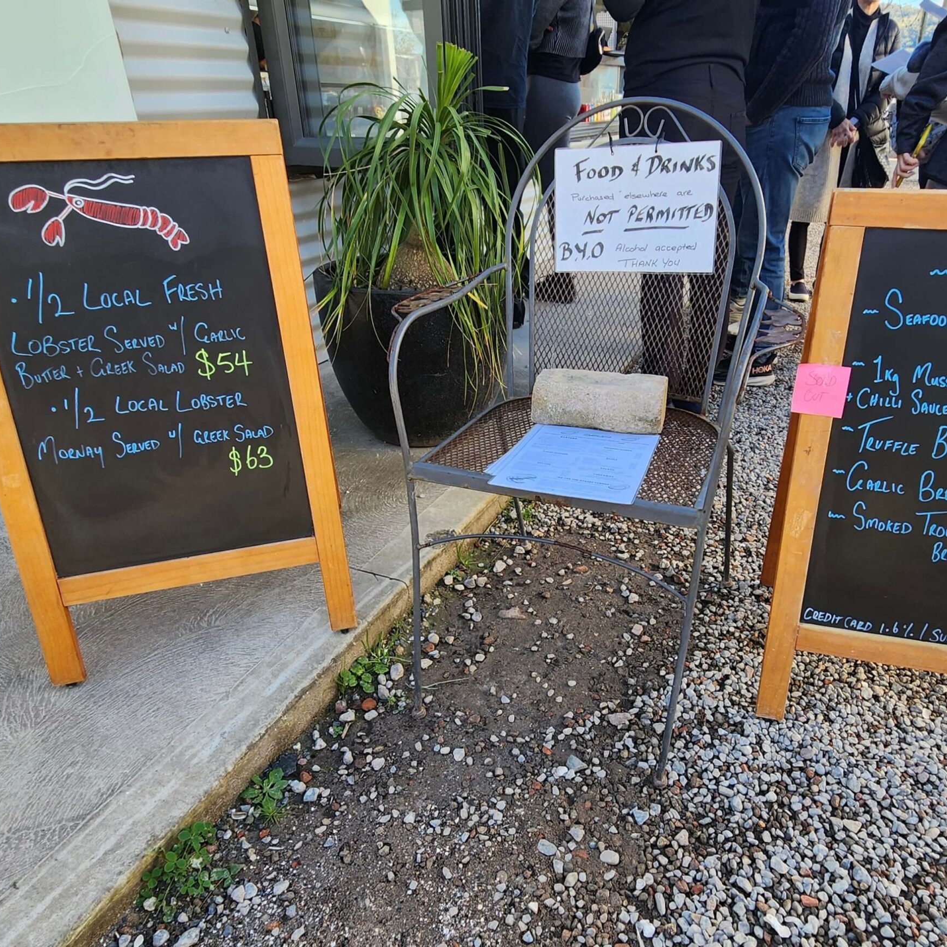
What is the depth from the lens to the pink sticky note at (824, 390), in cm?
137.6
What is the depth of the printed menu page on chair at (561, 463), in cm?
154.9
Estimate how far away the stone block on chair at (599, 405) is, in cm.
174.7
